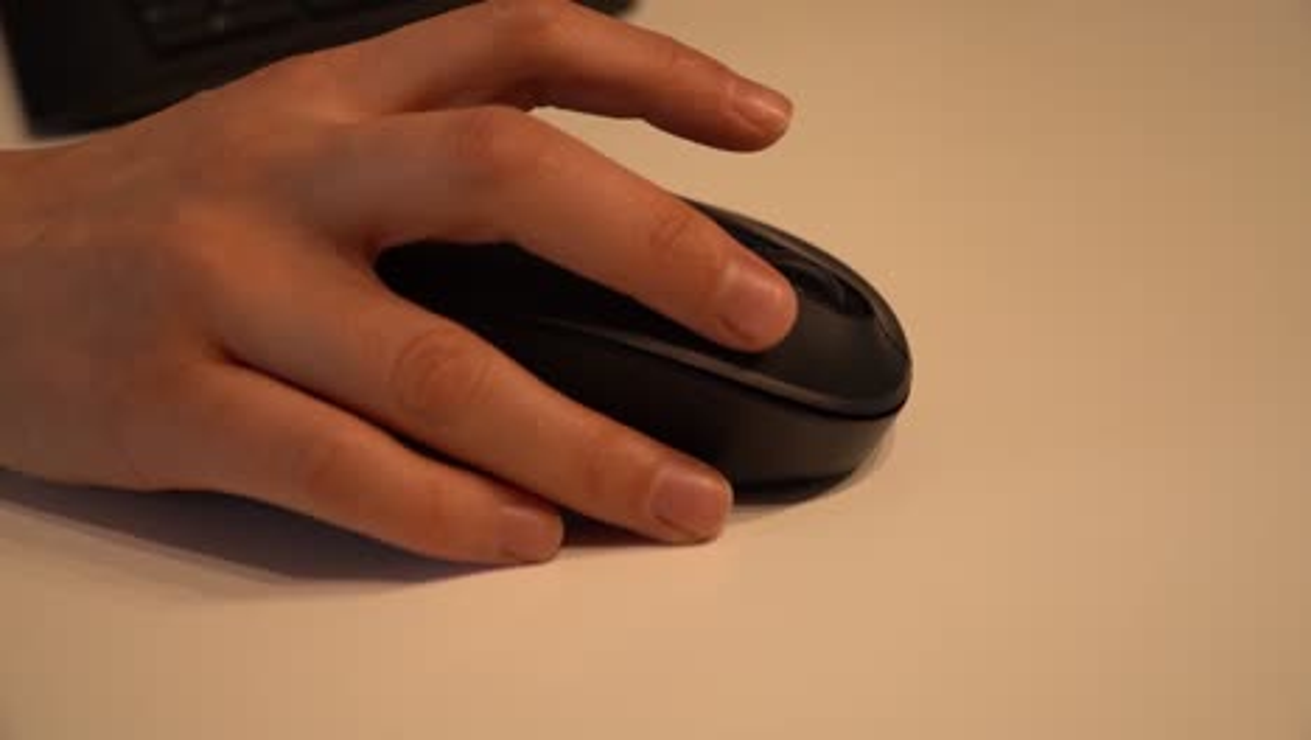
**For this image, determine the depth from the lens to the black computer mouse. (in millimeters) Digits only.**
334

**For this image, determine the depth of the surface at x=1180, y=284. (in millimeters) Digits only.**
394

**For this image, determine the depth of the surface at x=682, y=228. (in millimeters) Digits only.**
334

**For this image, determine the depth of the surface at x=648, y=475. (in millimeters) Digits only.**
337

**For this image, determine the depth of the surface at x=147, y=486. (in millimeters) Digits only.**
350

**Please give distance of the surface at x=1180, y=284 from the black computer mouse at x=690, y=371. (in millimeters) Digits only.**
113

